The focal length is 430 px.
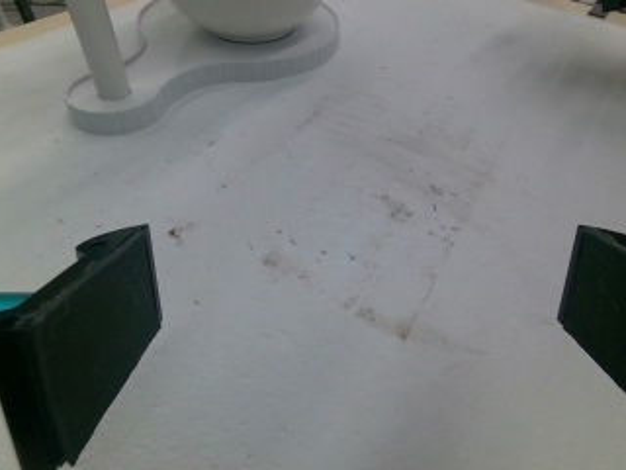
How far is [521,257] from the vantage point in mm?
214

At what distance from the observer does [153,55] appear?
1.022 feet

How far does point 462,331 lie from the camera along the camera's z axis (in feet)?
0.60

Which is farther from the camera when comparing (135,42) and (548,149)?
(135,42)

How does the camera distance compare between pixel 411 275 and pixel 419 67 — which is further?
pixel 419 67

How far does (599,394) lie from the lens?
16.8cm

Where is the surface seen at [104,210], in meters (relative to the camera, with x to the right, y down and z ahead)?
(-0.107, -0.013, 0.219)

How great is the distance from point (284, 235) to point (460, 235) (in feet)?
0.30

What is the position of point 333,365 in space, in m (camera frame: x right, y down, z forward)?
(0.008, 0.052, 0.169)

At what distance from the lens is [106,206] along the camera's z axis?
0.22m

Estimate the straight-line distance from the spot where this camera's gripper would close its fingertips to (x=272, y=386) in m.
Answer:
0.07

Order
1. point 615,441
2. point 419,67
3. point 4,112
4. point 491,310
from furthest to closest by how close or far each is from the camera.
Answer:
point 419,67, point 4,112, point 491,310, point 615,441

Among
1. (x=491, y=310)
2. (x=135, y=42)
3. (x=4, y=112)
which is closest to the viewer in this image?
(x=491, y=310)

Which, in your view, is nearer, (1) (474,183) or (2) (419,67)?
(1) (474,183)

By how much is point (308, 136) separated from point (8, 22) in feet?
6.51

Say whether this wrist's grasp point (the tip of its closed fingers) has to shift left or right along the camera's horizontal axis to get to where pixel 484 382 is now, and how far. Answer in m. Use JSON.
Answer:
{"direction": "right", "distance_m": 0.057}

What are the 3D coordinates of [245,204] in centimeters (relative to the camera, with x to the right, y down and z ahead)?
(-3.6, -1.6, 22.8)

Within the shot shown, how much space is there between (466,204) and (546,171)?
0.07m

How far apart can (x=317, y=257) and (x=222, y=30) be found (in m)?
0.20

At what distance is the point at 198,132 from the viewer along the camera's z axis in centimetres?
27.1

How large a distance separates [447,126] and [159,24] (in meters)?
0.25

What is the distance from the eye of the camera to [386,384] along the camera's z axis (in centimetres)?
16.5

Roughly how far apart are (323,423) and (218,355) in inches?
1.93

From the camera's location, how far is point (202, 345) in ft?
0.56

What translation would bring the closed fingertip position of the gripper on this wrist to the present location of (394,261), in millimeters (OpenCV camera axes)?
(28, 5, 94)

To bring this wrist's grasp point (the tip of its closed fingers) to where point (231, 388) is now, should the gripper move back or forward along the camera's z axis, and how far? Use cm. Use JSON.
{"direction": "forward", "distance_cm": 4.7}

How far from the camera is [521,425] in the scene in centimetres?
15.7
